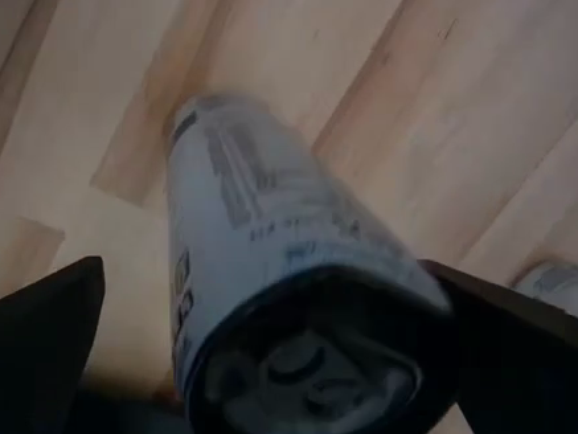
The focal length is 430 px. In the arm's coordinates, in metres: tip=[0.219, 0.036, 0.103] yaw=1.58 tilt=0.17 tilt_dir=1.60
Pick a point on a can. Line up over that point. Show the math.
Can: at (315, 343)
Where the gripper would land: (268, 282)
Offset right in the image ≈ 0.000 m
Offset up in the image ≈ 0.005 m (measured parallel to the ground, though from here the point appears below the landing spot)
Image right, in the arm's axes = (cos(yaw), sin(yaw)) = (cos(1.58), sin(1.58)) = (-0.009, 1.000)
Image up, in the arm's axes = (-sin(yaw), cos(yaw)) = (-1.000, -0.009)
Move = offset right × image right + offset up × image up = 0.000 × (-0.009, 1.000) + 0.005 × (-1.000, -0.009) = (-0.005, 0.000) m
New position = tip + move = (0.219, 0.036) + (-0.005, 0.000) = (0.214, 0.036) m
Distance to move = √((-0.005)² + 0.000²) = 0.005 m
Lined up before moving (within 0.02 m)? 0.005 < 0.02, so yes
